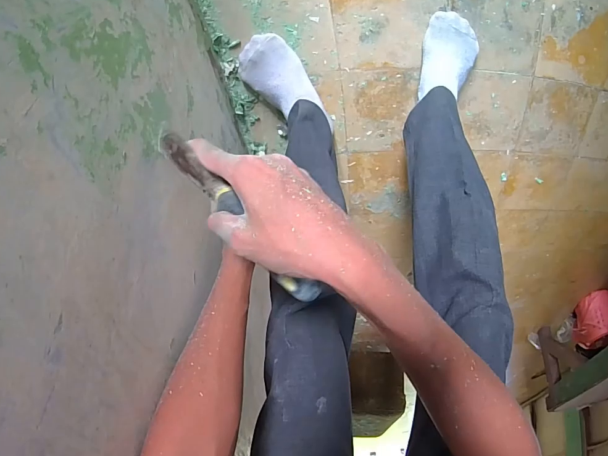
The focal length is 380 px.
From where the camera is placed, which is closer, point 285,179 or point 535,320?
point 285,179

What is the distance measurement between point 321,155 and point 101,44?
39.3 centimetres

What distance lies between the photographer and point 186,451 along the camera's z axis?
220 millimetres

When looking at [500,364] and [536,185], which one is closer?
[500,364]

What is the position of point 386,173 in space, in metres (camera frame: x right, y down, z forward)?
(0.191, -0.126, 0.847)

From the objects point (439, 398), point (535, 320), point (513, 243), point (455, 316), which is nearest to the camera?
point (439, 398)

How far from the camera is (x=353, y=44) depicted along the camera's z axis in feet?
1.969

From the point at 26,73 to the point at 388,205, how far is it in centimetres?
84.7

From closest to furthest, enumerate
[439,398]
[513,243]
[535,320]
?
[439,398], [513,243], [535,320]

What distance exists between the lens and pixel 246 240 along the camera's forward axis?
250 mm

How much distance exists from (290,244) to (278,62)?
459mm

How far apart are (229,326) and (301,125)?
0.379 meters

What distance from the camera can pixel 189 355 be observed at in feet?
0.957

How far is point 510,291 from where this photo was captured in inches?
50.70

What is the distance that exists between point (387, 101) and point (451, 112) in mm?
164

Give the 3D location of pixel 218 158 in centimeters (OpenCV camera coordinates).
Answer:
(-6.1, -5.2, 27.3)

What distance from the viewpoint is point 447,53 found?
56.8cm

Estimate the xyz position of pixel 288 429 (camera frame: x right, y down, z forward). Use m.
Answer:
(-0.009, 0.225, 0.388)

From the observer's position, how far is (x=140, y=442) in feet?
0.761

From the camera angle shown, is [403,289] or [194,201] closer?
[403,289]

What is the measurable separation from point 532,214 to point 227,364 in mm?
968

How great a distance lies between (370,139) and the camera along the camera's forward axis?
0.766 meters

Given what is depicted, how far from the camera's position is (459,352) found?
23.8 centimetres
